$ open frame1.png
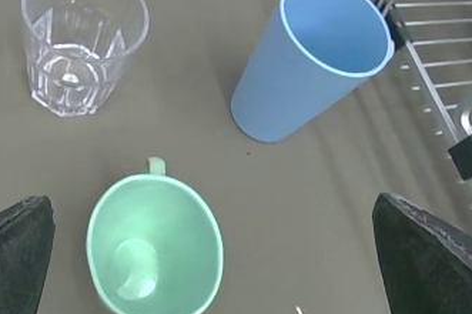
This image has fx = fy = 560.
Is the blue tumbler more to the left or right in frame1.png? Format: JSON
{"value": "right"}
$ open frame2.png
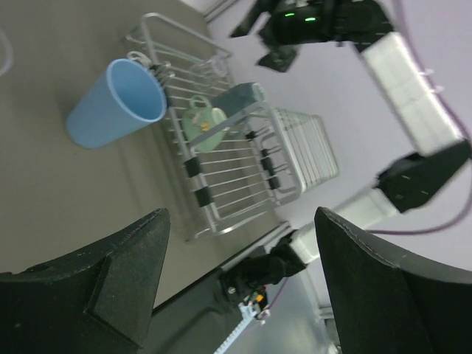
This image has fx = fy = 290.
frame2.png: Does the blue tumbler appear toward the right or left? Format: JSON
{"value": "left"}
